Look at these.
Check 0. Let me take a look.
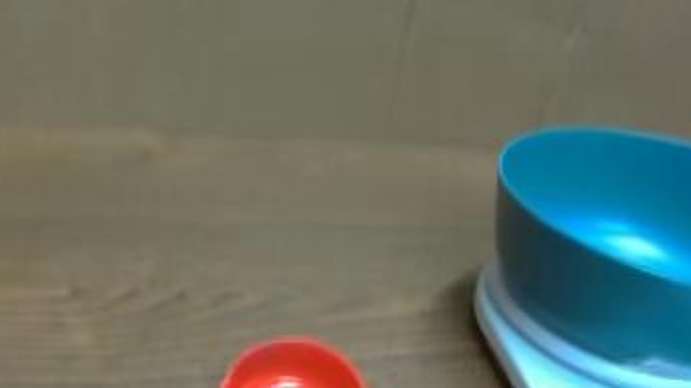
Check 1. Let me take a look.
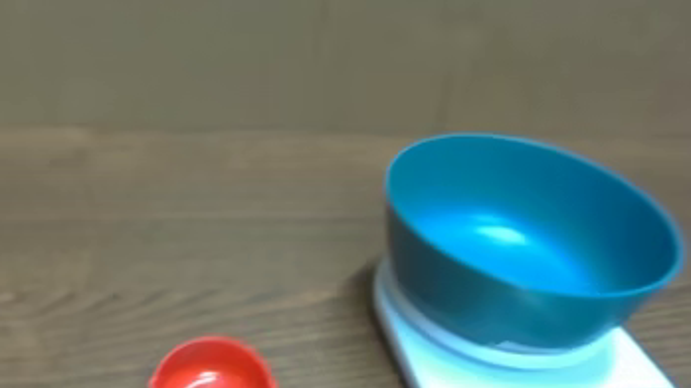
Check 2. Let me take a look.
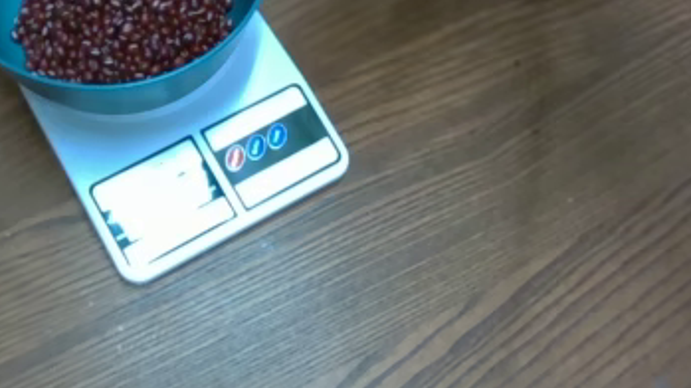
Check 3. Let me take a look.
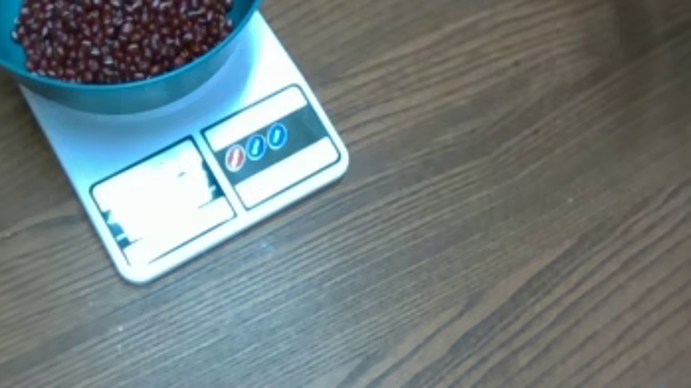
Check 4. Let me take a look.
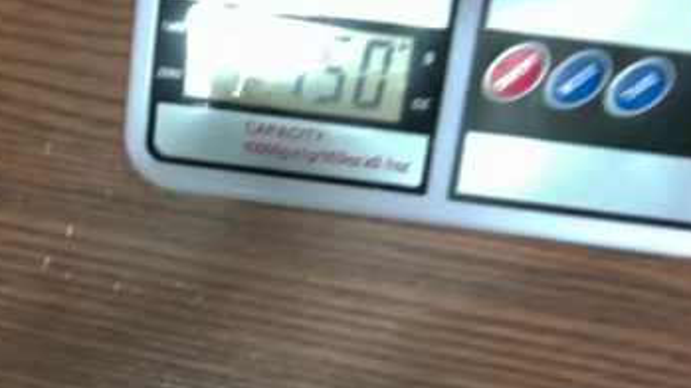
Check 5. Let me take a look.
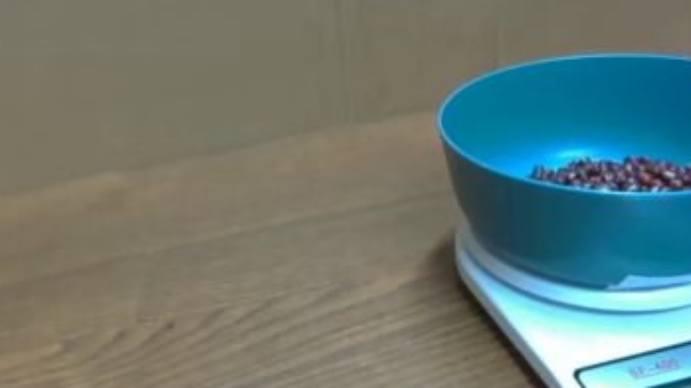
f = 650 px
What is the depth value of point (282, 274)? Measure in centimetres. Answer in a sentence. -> The depth is 42.1 centimeters.
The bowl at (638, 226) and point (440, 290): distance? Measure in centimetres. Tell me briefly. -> Close to 13.3 centimeters.
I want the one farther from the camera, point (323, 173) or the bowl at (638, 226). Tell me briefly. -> point (323, 173)
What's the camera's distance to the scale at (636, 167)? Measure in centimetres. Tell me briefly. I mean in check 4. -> Approximately 16.4 centimeters.
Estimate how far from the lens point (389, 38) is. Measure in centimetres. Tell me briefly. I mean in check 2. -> About 44.6 centimeters from the camera.
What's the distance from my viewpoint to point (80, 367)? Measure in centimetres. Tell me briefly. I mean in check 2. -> Roughly 33.3 centimeters.
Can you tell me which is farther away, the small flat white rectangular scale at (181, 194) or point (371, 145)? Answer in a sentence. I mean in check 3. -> That would be point (371, 145).
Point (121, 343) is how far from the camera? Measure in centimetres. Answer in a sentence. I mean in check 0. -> That's 33.6 centimeters.
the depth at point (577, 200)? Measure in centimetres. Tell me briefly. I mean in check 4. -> About 16.4 centimeters from the camera.
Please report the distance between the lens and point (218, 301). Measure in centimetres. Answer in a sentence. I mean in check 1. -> It's roughly 43.0 centimeters from the lens.
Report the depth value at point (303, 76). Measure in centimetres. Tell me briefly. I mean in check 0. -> 59.3 centimeters from the camera.
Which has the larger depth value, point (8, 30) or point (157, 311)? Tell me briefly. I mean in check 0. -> Looks like point (8, 30).
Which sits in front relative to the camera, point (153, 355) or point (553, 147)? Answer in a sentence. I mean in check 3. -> The closer one is point (153, 355).
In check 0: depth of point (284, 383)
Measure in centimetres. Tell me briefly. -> 30.9 centimeters from the camera.
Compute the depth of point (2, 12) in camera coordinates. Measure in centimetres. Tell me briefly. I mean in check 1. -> Maybe 53.8 centimeters.
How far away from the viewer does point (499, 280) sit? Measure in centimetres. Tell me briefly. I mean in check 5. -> About 35.8 centimeters.
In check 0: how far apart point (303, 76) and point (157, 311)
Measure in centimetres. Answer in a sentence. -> They're about 29.7 centimeters apart.
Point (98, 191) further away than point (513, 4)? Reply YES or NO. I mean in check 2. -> NO.
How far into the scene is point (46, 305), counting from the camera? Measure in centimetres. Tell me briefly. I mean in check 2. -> 34.1 centimeters, roughly.
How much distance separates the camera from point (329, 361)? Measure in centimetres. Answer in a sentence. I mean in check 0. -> Point (329, 361) sits about 30.6 centimeters away.
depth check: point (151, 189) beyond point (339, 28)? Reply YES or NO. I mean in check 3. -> NO.
